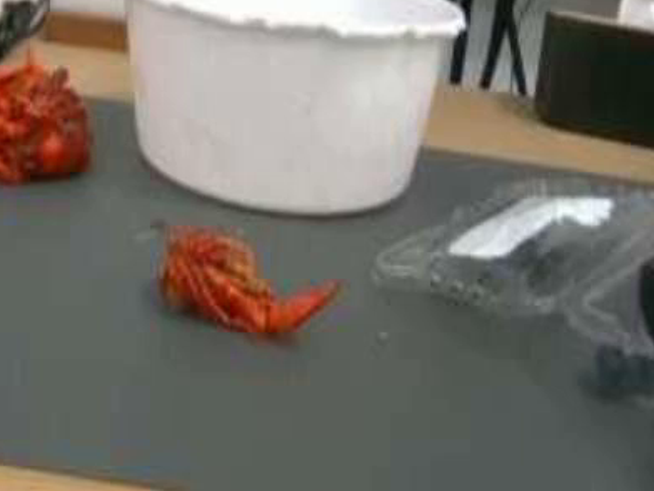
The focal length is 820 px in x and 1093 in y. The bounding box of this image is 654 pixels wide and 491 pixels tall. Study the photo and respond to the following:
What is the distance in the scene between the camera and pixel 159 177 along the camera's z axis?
0.49m

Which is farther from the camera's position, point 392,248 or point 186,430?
point 392,248

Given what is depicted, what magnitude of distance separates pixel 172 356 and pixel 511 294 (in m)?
0.16

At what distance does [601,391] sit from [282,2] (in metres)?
0.35

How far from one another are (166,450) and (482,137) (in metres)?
0.48

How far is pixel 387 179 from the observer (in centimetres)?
50.5

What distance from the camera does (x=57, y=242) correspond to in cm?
40.2

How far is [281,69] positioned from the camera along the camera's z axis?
440 millimetres

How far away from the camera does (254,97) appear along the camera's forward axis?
1.468ft

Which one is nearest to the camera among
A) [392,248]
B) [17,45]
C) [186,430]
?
[186,430]

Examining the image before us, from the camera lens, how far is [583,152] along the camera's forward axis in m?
0.71

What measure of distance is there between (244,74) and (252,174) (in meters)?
0.05

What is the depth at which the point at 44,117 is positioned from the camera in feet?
1.51

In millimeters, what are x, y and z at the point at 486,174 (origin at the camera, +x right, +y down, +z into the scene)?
(111, -38, 613)

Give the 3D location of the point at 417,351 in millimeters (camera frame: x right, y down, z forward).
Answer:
(38, 36, 376)

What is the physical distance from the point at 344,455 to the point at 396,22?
33.8 cm

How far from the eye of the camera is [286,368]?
0.34 m

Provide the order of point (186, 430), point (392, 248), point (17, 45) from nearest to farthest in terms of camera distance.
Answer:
point (186, 430)
point (392, 248)
point (17, 45)

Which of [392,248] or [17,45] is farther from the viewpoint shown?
[17,45]

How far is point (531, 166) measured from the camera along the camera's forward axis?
0.66 metres

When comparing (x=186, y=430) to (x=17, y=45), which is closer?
(x=186, y=430)

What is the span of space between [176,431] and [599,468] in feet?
0.53

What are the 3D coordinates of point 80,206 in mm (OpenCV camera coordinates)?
(-140, -16, 442)
